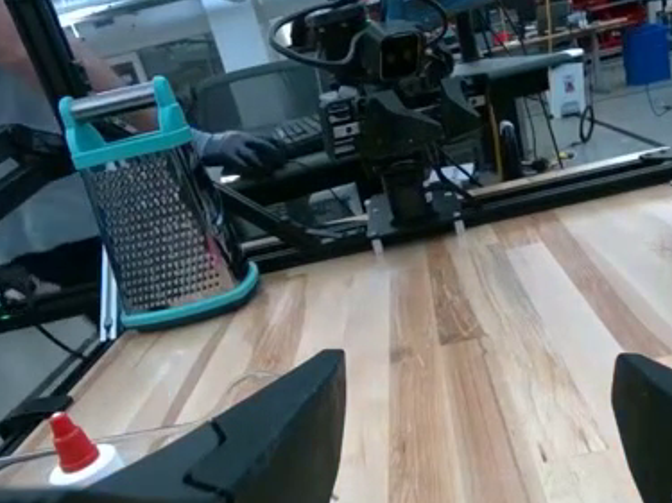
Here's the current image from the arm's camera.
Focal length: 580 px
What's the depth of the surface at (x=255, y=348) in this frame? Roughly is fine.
Maybe 58 cm.

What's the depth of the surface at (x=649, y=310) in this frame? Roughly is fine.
Maybe 43 cm.

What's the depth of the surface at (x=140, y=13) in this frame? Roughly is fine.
Maybe 475 cm.

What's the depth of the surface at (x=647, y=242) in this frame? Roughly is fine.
Maybe 55 cm.

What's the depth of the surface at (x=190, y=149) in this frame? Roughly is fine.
Maybe 68 cm.

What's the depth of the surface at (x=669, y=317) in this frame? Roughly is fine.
Maybe 42 cm.

